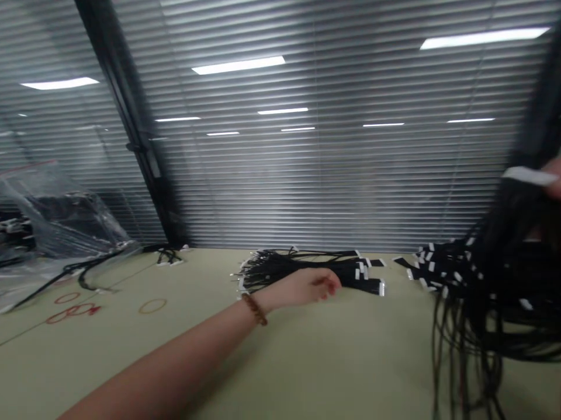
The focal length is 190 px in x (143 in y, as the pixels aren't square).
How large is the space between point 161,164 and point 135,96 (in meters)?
0.237

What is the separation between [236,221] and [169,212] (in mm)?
224

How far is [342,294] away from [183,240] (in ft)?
2.055

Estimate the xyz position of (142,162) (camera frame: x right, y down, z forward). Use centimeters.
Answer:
(-41.1, -19.3, 63.6)

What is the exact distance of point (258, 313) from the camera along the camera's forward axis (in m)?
0.239

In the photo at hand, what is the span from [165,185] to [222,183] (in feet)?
0.593

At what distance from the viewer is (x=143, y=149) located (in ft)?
2.048

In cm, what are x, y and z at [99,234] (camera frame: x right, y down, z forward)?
(-54.0, 10.1, 65.1)

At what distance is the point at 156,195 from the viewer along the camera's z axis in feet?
2.212

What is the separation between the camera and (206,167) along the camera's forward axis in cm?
65.0

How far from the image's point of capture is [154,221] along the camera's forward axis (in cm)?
82.0

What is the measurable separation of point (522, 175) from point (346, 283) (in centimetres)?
40.0

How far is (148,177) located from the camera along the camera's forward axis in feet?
2.149

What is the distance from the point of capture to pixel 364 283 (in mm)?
394

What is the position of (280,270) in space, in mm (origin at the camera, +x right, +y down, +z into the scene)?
(3, 205, 470)

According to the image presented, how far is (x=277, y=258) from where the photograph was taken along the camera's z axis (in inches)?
20.80

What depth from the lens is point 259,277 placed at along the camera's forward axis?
0.457m
